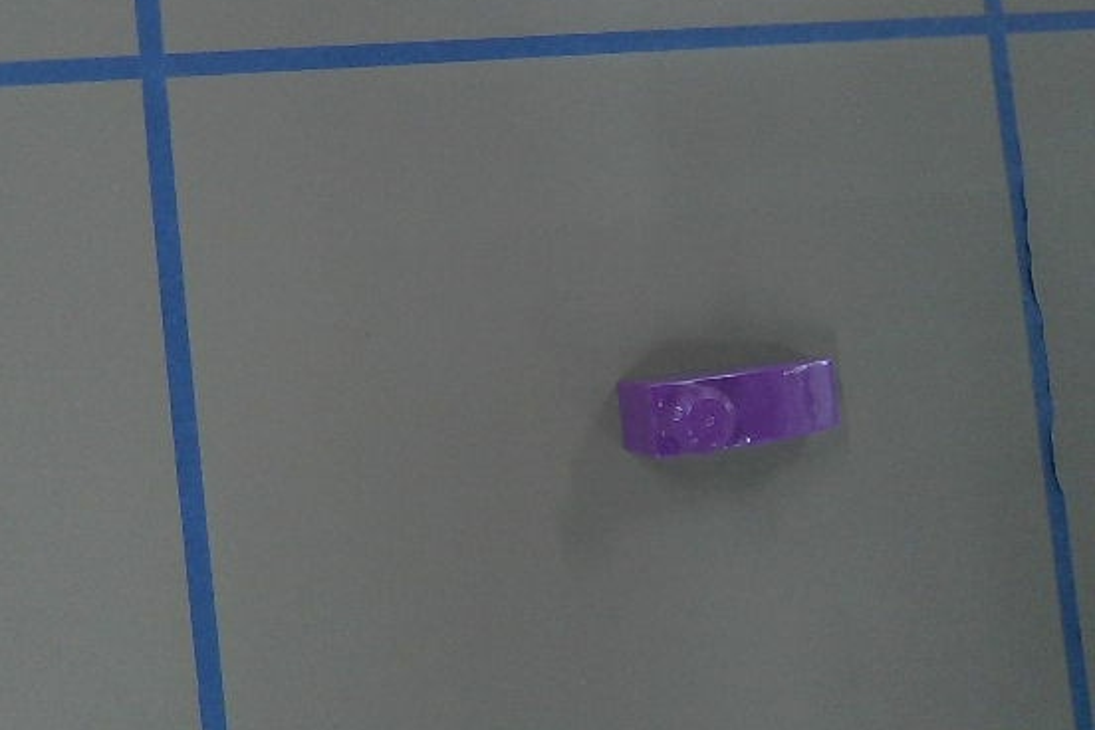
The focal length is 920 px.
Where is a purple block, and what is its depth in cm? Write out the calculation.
Pixel: (770, 403)
Edges: (623, 422), (836, 397)
Size in pixels = sqrt((836 - 623)**2 + (422 - 397)**2) = 214 px
Physical size ~ 9.2 cm
Distance from the camera = focal length * physical size / size in pixels = 920 * 9.2 / 214 = 39.6 cm
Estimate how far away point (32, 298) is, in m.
0.37
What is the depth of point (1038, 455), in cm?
44.2
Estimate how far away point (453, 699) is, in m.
0.39
